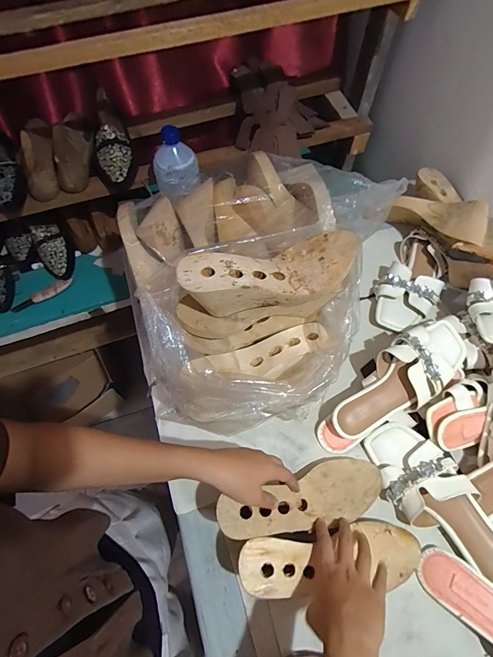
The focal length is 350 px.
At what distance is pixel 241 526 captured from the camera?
1.362ft

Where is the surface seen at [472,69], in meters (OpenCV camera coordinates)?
(0.405, -0.464, 0.625)

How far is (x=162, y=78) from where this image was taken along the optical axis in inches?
30.77

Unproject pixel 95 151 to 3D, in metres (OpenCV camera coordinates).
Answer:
(-0.304, -0.356, 0.702)

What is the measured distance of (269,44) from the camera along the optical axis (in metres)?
0.792

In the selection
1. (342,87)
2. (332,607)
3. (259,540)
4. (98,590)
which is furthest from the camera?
(342,87)

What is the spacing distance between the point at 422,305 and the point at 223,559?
51.6 cm

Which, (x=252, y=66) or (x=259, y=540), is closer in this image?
(x=259, y=540)

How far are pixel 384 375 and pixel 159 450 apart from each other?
349mm

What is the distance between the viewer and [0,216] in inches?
27.00

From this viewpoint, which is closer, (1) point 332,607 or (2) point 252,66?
(1) point 332,607

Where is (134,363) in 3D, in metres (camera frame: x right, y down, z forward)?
(-0.408, 0.127, 1.267)

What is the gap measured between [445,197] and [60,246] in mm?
834

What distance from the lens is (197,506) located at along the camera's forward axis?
0.495m

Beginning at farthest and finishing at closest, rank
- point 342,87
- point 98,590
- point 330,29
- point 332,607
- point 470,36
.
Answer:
point 342,87 > point 330,29 > point 470,36 > point 332,607 > point 98,590

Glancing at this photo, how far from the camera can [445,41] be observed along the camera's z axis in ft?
2.129

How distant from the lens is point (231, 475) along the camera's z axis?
40.0 cm

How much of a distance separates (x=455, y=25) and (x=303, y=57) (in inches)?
12.77

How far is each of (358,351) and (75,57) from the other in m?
0.624

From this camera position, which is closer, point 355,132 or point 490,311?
point 490,311

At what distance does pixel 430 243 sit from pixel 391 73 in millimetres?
415

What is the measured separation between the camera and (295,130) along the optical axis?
76.5cm

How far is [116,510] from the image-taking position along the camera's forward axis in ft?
1.709
